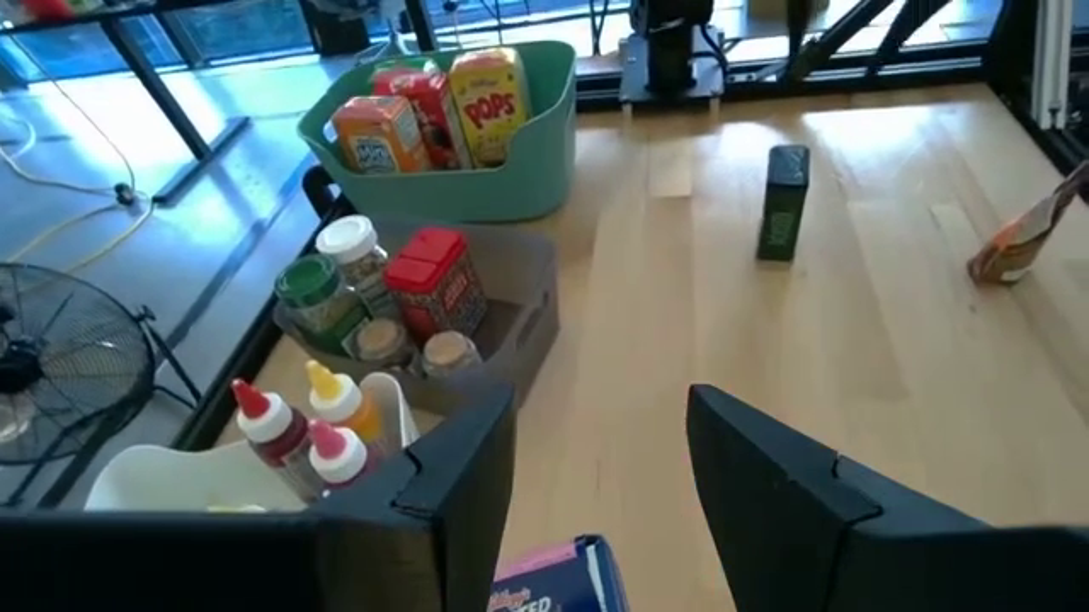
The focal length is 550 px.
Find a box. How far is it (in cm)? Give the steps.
Pixel: (376, 126)
Opposite edges: (337, 135), (419, 135)
Span in the image = 419 - 337 = 82 px
True span ~ 8.2 cm
Depth = focal length * true span / span in the image = 550 * 8.2 / 82 = 55.0 cm
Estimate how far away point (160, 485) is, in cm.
35.9
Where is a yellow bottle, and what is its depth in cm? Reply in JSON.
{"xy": [346, 407], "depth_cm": 33.1}
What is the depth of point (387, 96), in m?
0.555
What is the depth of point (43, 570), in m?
0.036
